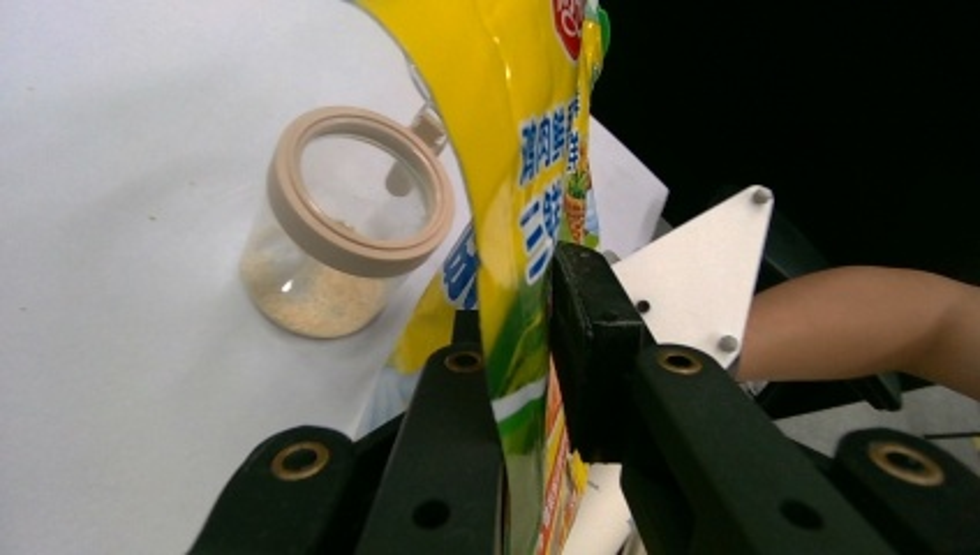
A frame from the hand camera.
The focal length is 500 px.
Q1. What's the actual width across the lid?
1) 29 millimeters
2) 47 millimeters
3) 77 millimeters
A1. 3

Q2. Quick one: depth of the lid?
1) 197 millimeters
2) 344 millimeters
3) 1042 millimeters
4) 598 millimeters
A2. 1

